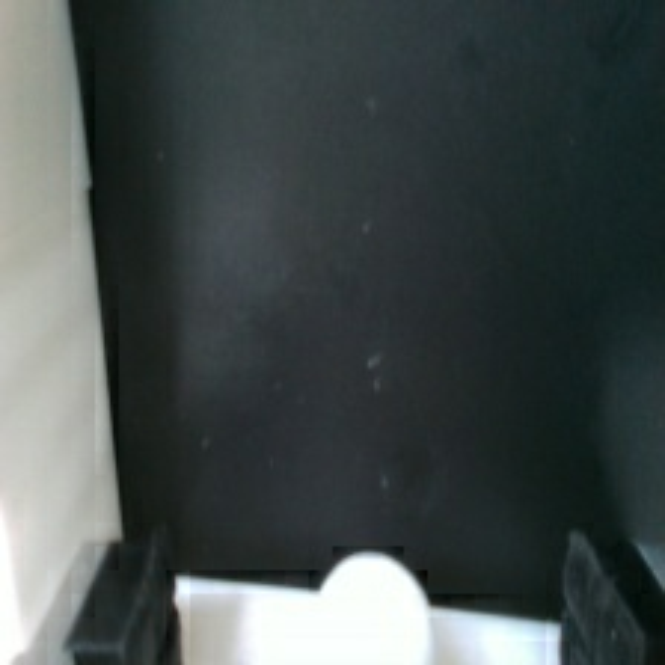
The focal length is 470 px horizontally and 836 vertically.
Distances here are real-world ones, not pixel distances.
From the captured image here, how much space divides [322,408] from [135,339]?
0.04m

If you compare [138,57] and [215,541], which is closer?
[138,57]

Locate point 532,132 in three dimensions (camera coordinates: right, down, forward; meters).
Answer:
(0.034, -0.019, 0.082)

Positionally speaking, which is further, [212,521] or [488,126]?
[212,521]

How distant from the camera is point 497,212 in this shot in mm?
86

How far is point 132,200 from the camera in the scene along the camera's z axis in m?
0.09

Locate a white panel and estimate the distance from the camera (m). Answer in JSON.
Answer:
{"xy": [262, 624], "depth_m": 0.097}

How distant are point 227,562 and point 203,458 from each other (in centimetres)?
1.4

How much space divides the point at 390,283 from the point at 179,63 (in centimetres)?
4.5

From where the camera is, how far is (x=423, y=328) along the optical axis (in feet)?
0.30

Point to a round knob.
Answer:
(372, 586)

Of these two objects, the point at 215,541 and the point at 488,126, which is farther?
the point at 215,541

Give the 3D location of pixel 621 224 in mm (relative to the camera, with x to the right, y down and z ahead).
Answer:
(51, -10, 84)

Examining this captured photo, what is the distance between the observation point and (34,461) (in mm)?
80

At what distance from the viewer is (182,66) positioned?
0.280 feet

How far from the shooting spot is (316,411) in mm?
97

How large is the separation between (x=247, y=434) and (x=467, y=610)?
2.04 inches

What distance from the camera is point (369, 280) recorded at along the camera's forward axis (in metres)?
0.09

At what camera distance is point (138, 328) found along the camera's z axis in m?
0.10
